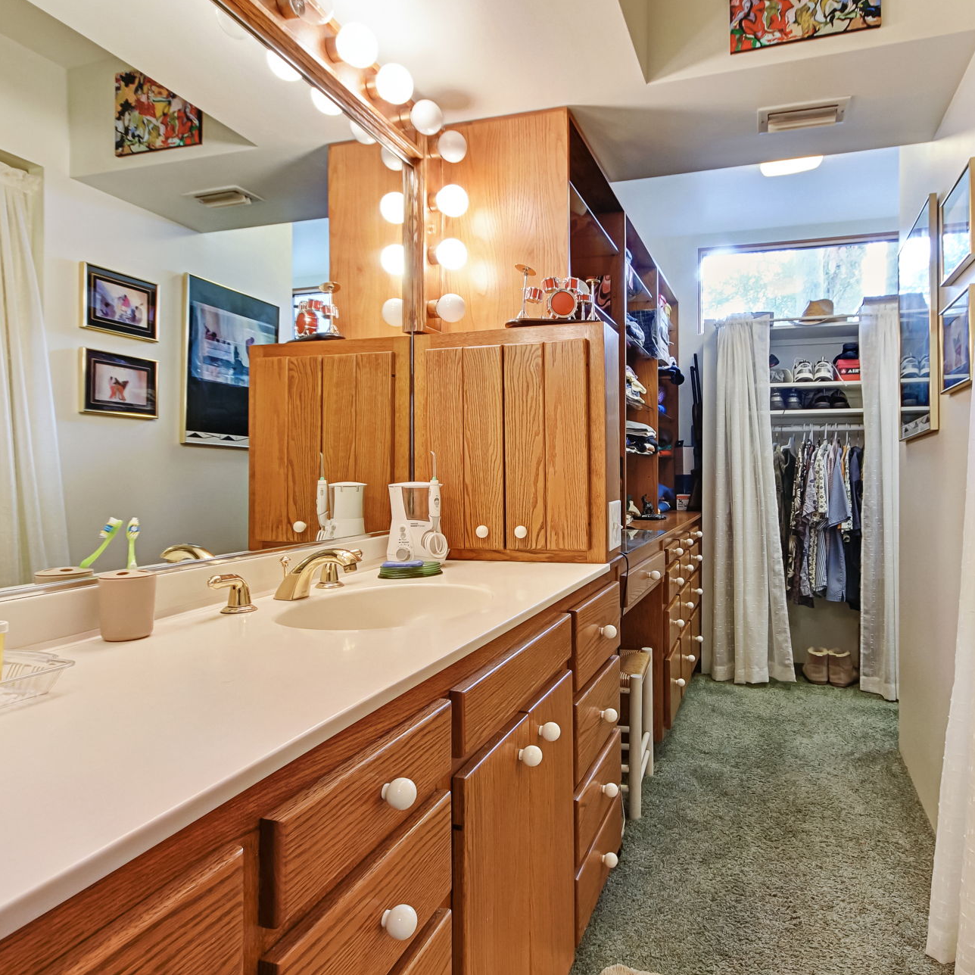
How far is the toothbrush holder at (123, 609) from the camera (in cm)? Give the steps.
Edge pixels: (125, 569), (125, 641)
True size: about 11.1 cm
Size in pixels = 641 - 569 = 72 px
Focal length: about 640 px
Depth = focal length * true size / size in pixels = 640 * 11.1 / 72 = 98.7 cm
